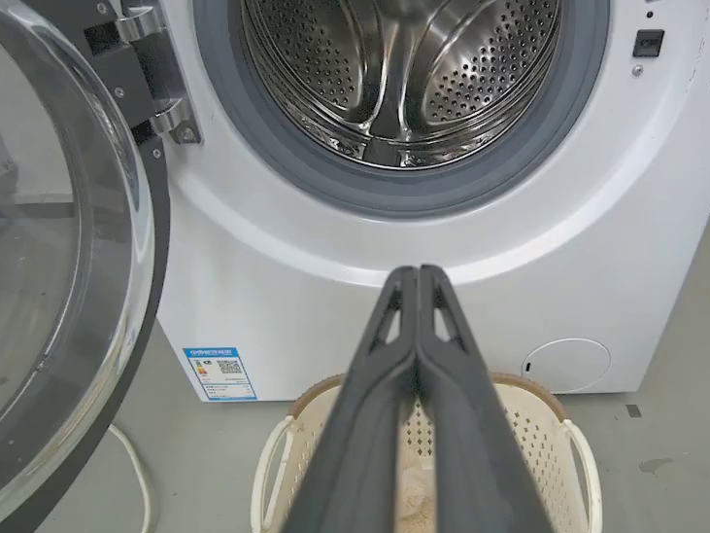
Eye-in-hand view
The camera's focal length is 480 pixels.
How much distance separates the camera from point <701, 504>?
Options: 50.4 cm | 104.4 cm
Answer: 50.4 cm
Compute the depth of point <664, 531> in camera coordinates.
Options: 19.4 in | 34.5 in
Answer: 19.4 in
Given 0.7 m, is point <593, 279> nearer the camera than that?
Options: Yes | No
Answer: Yes
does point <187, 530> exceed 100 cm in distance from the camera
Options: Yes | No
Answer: No
